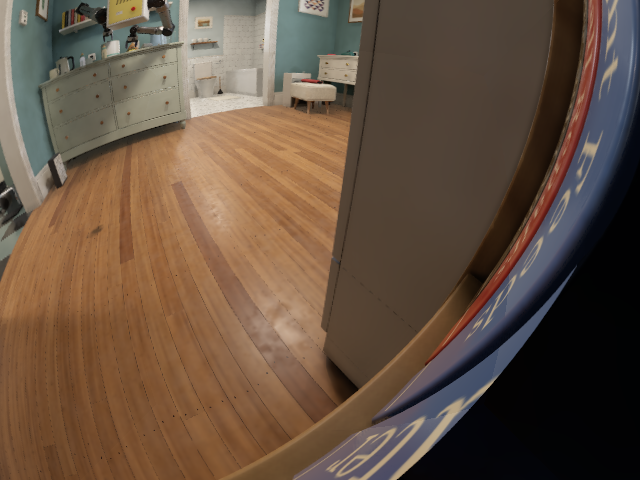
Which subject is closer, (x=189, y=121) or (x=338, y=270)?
(x=338, y=270)

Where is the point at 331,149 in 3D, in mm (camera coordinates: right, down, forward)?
(76, -600, 1531)

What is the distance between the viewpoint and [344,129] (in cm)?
201.8

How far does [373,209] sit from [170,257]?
69.7cm

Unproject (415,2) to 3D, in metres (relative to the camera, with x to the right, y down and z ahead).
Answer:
(0.073, -0.182, 0.111)

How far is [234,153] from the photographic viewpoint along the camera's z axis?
138.8 centimetres

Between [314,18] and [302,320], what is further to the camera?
[314,18]

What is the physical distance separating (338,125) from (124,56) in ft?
6.949

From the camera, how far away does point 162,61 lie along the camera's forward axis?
1399mm

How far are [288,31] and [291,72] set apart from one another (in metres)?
0.613

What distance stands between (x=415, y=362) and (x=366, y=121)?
0.200 m

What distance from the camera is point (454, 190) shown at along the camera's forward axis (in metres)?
0.165

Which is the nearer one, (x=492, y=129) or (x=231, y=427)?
(x=492, y=129)

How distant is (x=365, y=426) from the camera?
0.225ft

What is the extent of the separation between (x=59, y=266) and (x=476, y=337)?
1.184 m

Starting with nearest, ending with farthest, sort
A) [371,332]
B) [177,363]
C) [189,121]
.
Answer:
[371,332] → [177,363] → [189,121]

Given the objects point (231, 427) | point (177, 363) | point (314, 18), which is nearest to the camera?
point (231, 427)

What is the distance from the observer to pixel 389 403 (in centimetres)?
6.9

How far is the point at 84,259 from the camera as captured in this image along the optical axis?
23.98 inches

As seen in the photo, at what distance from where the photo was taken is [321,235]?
0.823m

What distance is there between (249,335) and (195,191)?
2.546ft

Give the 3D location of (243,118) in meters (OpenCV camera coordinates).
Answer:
(-0.797, -1.265, 2.224)

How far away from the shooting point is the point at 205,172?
1163mm
